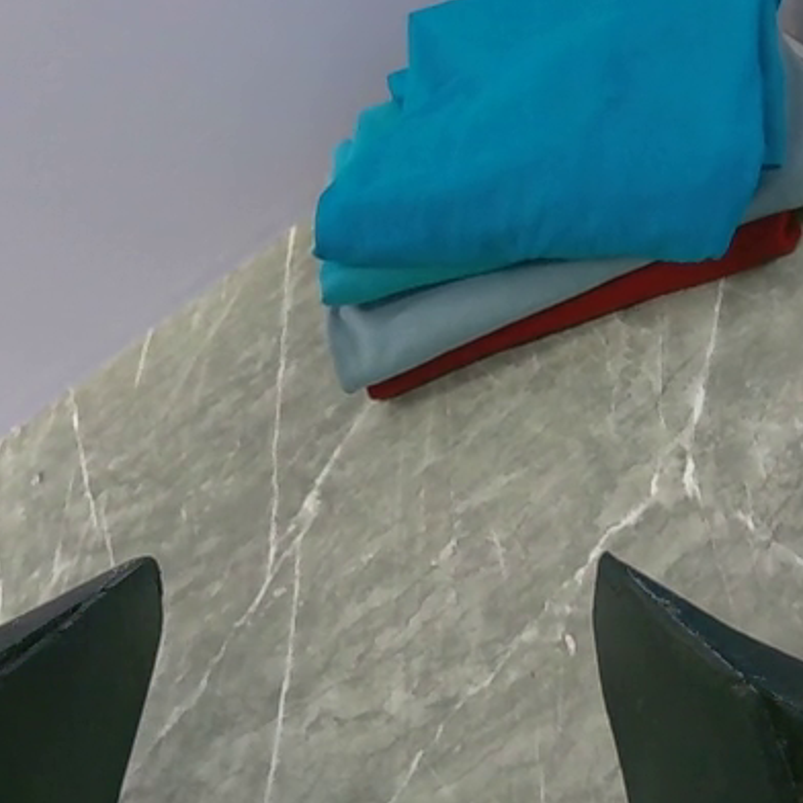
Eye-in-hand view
fingertip-to-teal cloth @ (x=570, y=123) distance: 29.2 cm
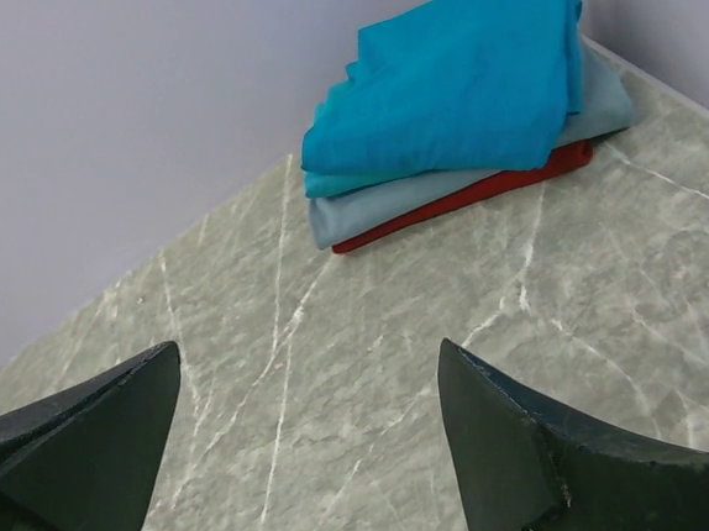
fingertip-to-teal cloth @ (x=460, y=83) distance: 30.9 cm
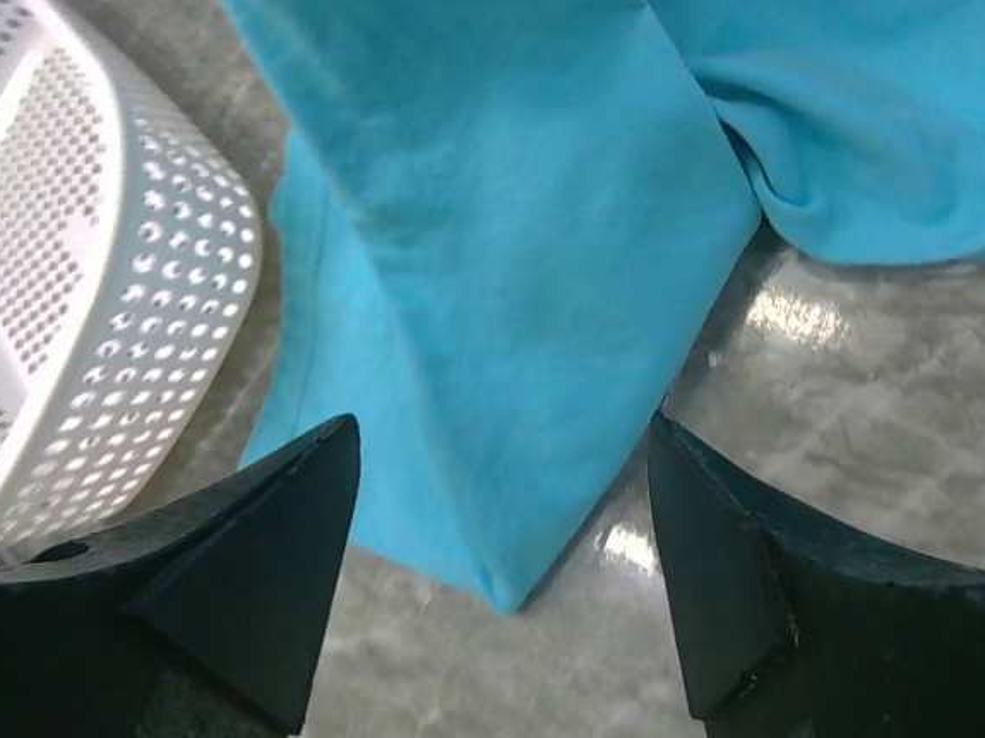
fingertip-to-teal cloth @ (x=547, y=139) distance: 7.7 cm
